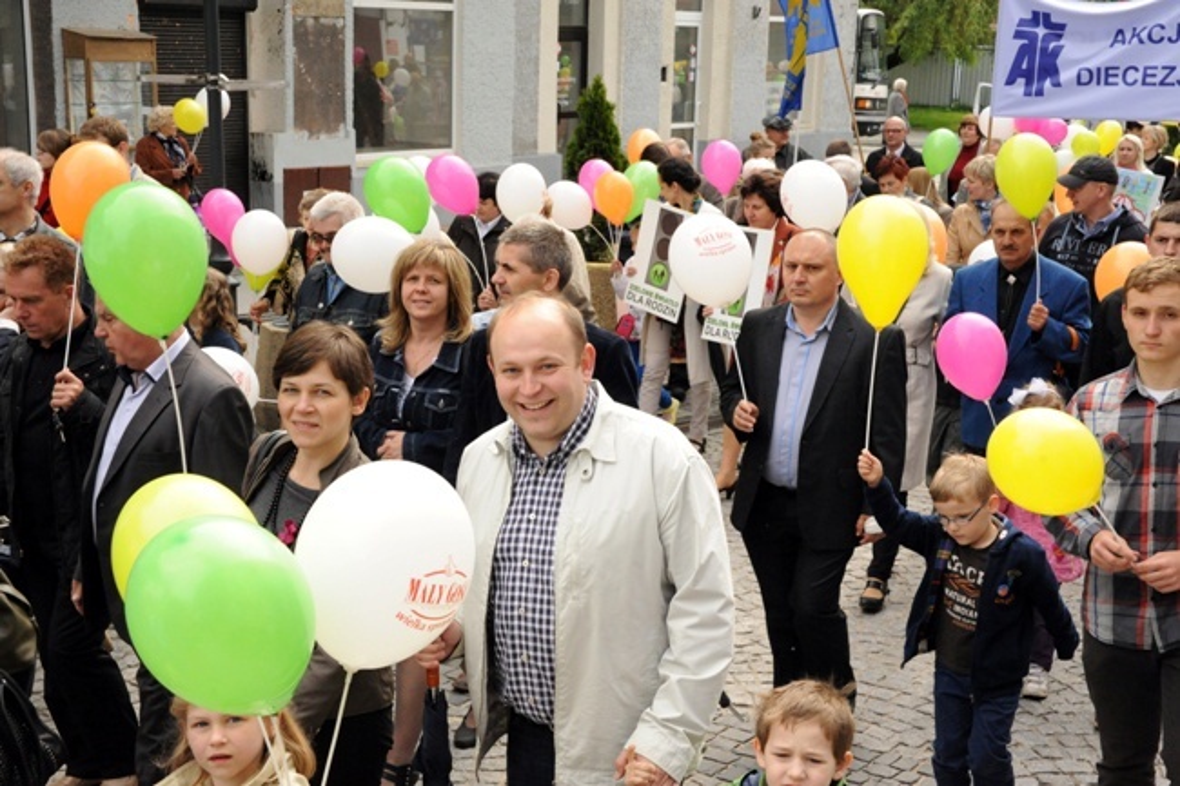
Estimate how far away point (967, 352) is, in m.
6.172
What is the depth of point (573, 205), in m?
9.953
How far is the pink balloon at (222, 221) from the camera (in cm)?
890.6
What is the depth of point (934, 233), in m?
8.133
